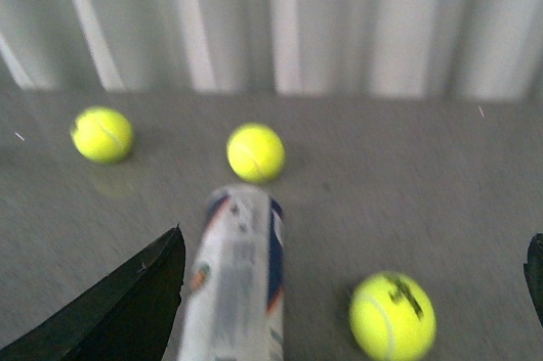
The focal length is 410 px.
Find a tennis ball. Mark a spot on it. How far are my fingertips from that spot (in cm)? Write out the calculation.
Where the fingertips would meet: pixel (348, 242), depth ~ 10.0 cm
Tennis ball: pixel (391, 312), depth ~ 31.3 cm
Ahead = object depth - fingertip depth = 31.3 - 10.0 = 21.3 cm
Right of the fingertips ~ 5.1 cm
Down from the fingertips ~ 10.2 cm
Straight-line distance = sqrt(ahead**2 + right**2 + down**2) = sqrt(21.3**2 + 5.1**2 + 10.2**2) = 24.2 cm
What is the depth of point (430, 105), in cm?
67.5
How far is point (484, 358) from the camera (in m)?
0.342
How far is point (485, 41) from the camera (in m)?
0.652
